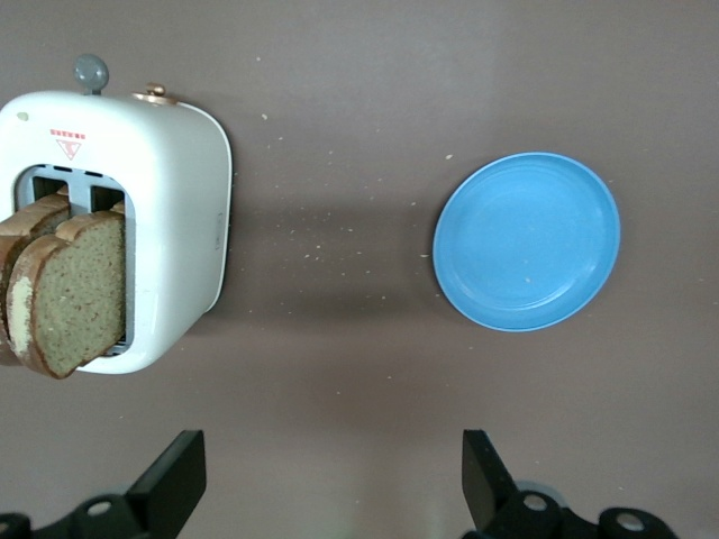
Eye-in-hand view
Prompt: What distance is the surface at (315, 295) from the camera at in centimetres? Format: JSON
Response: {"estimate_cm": 51.2}

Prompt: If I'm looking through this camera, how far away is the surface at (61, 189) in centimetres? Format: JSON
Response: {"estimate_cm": 33.7}

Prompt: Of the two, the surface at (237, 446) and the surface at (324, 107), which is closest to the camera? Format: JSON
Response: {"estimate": "surface at (324, 107)"}

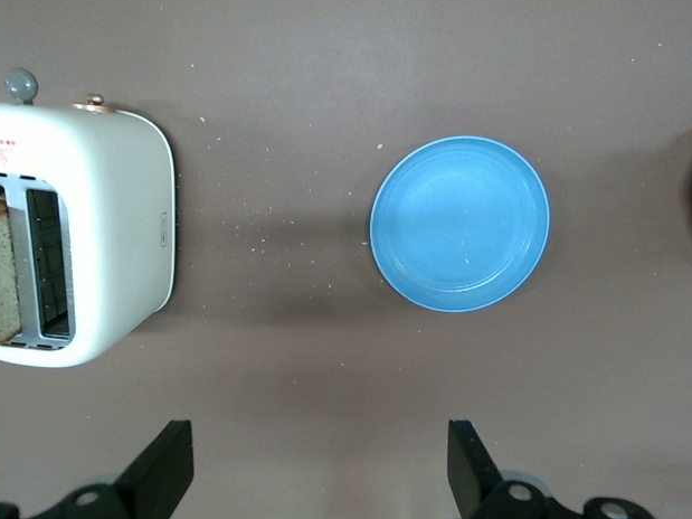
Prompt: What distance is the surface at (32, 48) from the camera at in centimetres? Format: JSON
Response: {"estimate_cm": 45.9}

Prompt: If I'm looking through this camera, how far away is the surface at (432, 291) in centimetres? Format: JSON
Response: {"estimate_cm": 51.4}

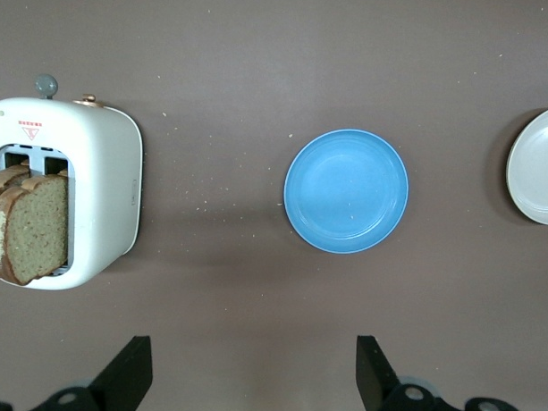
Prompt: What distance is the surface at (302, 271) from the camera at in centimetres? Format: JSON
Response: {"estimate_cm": 59.3}

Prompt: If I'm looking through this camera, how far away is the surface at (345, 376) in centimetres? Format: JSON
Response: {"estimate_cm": 63.8}

